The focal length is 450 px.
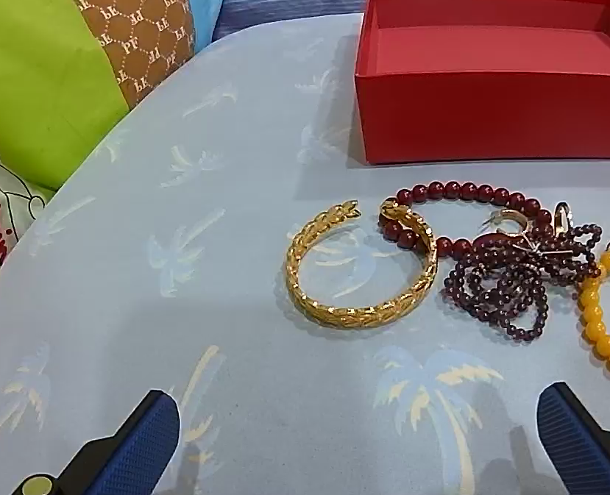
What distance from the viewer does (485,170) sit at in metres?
0.21

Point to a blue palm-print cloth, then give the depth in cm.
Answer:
(280,368), 15.5 cm

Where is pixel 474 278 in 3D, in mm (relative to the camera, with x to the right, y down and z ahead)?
(64, 12, 163)

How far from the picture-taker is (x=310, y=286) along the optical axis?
0.18 metres

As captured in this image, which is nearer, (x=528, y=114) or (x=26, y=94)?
(x=528, y=114)

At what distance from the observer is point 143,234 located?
0.740 feet

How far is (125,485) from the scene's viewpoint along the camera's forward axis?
0.271 feet

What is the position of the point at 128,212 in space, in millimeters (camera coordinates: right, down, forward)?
(-101, -20, 244)

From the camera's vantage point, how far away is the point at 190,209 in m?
0.23

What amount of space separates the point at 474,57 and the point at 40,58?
33.7 cm

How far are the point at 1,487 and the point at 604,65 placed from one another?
1.508ft

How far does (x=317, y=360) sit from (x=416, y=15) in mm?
351

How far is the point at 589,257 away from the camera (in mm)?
149

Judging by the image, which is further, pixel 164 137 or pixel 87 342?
pixel 164 137

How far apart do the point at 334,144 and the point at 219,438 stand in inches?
6.78

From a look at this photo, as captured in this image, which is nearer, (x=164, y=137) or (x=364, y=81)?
(x=364, y=81)

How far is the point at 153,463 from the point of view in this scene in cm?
9.8

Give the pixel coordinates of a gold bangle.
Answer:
(362, 267)

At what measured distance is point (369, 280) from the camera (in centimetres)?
17.6
